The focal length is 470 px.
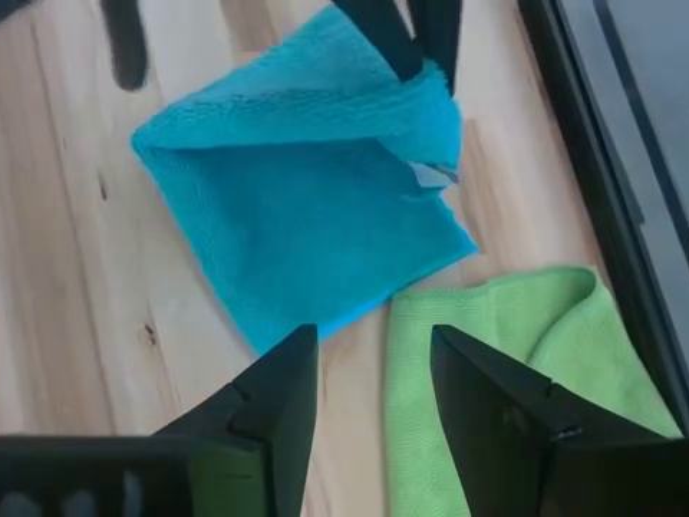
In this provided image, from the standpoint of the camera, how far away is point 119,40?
247 mm

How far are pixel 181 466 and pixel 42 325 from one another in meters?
0.215

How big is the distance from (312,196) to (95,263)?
117 millimetres

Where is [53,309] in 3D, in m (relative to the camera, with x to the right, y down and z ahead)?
(-0.135, 0.024, 0.211)

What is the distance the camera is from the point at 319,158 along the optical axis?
0.269 metres

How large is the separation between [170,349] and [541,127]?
0.289 m

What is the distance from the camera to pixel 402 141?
15.4 centimetres

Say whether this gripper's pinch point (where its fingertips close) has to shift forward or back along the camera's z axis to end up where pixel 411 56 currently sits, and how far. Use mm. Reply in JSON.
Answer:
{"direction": "forward", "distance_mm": 21}

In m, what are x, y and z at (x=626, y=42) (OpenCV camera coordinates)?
(1.048, -0.805, 1.753)

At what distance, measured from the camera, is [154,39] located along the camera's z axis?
0.253 metres

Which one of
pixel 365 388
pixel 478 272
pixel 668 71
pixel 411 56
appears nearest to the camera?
pixel 411 56

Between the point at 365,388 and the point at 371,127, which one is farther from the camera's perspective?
the point at 365,388

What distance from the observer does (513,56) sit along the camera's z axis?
343mm

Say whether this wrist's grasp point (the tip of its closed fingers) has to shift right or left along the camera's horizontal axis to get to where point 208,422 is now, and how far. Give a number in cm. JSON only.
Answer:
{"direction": "left", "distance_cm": 2.5}

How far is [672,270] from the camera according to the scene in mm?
1559

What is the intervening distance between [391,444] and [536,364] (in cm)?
10.4

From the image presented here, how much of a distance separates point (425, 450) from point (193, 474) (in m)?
0.238

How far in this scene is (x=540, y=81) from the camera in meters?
0.347

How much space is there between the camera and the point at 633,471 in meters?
0.045

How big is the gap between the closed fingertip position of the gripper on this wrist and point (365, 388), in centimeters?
15.4

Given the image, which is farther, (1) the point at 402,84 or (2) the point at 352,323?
(2) the point at 352,323

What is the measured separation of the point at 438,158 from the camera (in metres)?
0.163

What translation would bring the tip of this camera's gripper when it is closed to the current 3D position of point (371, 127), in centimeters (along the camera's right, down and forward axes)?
(0.1, -6.1, 4.0)

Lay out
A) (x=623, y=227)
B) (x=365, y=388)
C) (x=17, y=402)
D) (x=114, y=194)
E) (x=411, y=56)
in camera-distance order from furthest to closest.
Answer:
(x=623, y=227), (x=365, y=388), (x=114, y=194), (x=17, y=402), (x=411, y=56)

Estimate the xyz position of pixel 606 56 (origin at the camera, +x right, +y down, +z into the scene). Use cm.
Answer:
(94.3, -72.7, 169.7)

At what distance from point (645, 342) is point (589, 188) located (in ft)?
0.364

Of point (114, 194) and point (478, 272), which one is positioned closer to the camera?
point (114, 194)
